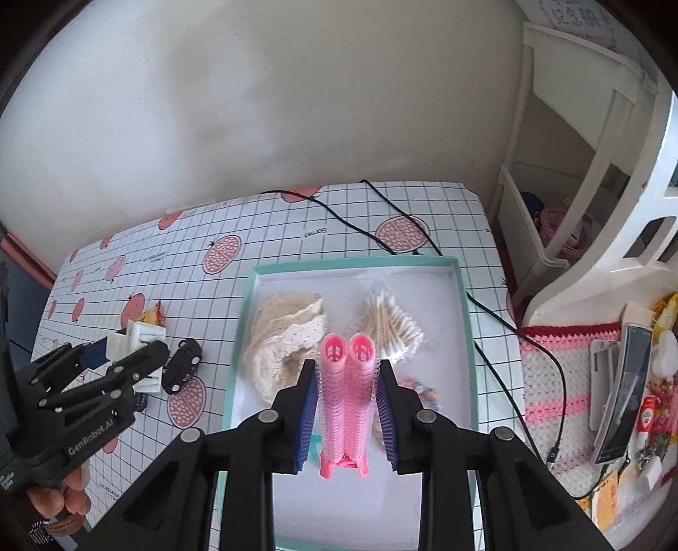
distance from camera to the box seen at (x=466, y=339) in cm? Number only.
22.3
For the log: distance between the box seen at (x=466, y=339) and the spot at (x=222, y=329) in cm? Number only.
27.4
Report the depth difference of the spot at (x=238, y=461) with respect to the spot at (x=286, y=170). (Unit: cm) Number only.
-38.8
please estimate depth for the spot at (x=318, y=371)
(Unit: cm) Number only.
11.0
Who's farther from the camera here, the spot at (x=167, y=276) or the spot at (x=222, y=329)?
spot at (x=167, y=276)
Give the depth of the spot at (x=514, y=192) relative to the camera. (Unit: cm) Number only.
32.0
